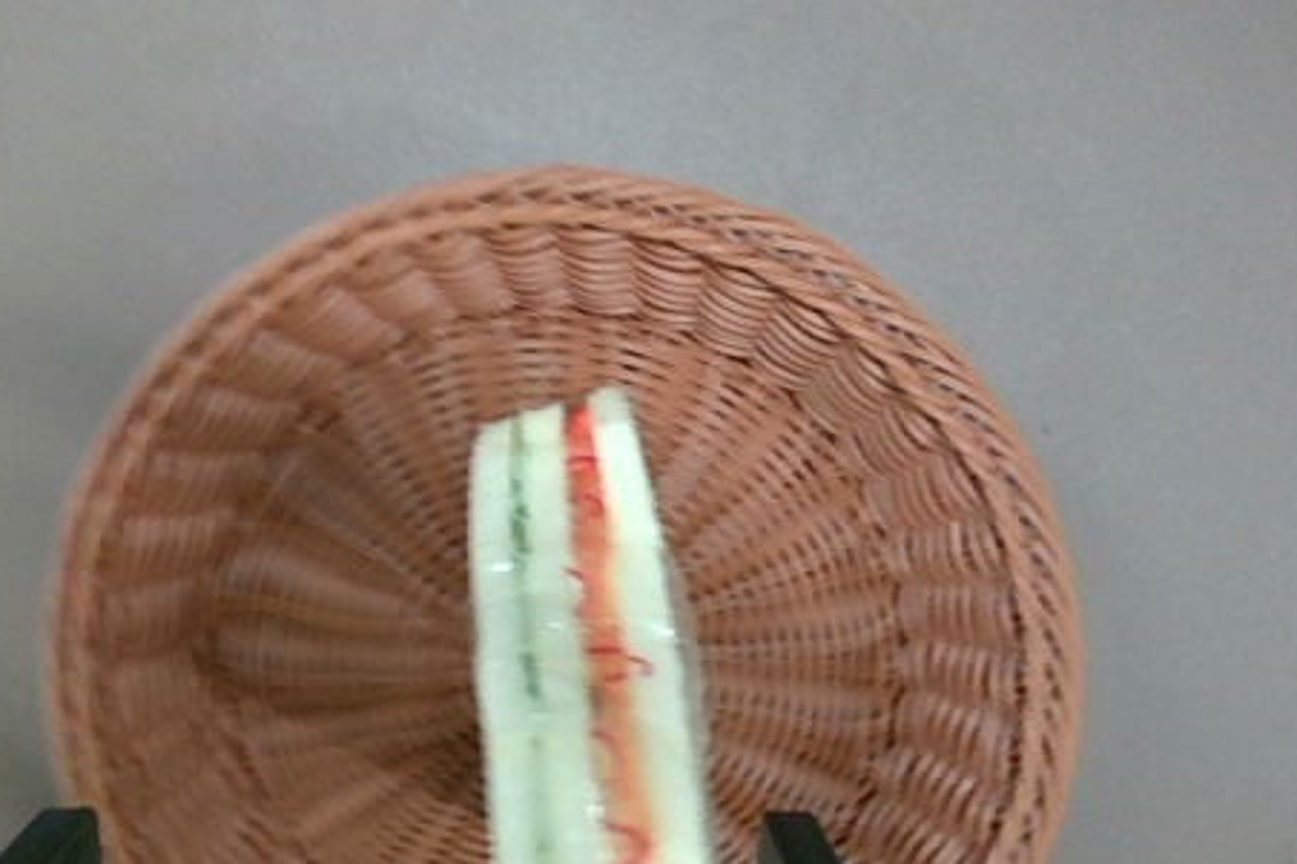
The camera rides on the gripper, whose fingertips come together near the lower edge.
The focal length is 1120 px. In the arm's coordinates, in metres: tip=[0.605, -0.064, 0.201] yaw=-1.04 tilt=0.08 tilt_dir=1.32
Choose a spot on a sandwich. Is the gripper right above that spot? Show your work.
Sandwich: pixel (589, 696)
Spot straight below the gripper: (497, 623)
Gap right in the picture ≈ 0.023 m
Gap up in the picture ≈ -0.014 m
Picture right, in the arm's axes = (cos(yaw), sin(yaw)) = (cos(-1.04), sin(-1.04)) = (0.506, -0.862)
Picture up, in the arm's axes = (-sin(yaw), cos(yaw)) = (0.862, 0.506)
Move = gap right * picture right + gap up * picture up = 0.023 * (0.506, -0.862) + (-0.014) * (0.862, 0.506) = (0.000, -0.027) m
Target = tip + move = (0.605, -0.064) + (0.000, -0.027) = (0.605, -0.091) m
Length of the move = sqrt(0.000^2 + (-0.027)^2) = 0.027 m
Lined up (within 0.02 m)? 0.027 >= 0.02, so no
